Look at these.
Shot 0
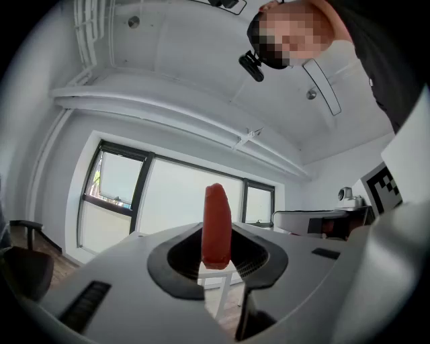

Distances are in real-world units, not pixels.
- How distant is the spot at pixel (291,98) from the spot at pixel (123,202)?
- 3.30 meters.
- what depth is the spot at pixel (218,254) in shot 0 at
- 0.06 meters.
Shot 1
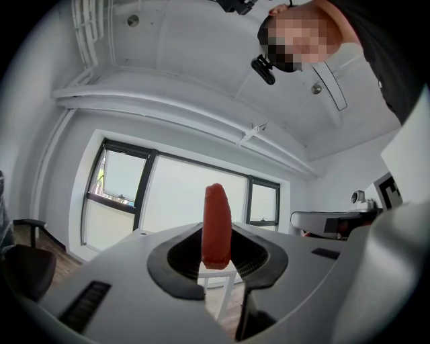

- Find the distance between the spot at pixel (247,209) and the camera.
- 1.63 meters.
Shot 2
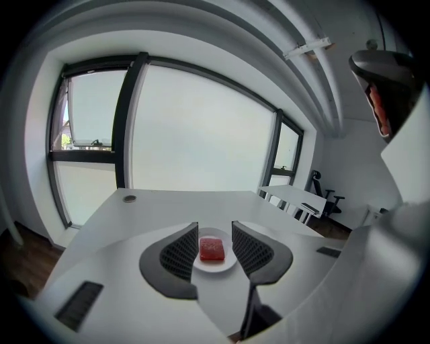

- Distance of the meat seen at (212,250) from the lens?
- 0.21 meters.
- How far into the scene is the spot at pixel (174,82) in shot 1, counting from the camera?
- 1.28 meters.
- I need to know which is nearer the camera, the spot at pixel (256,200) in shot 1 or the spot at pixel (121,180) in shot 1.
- The spot at pixel (121,180) in shot 1.
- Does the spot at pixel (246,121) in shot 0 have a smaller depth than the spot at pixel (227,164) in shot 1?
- No.
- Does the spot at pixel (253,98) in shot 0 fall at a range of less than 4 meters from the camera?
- Yes.
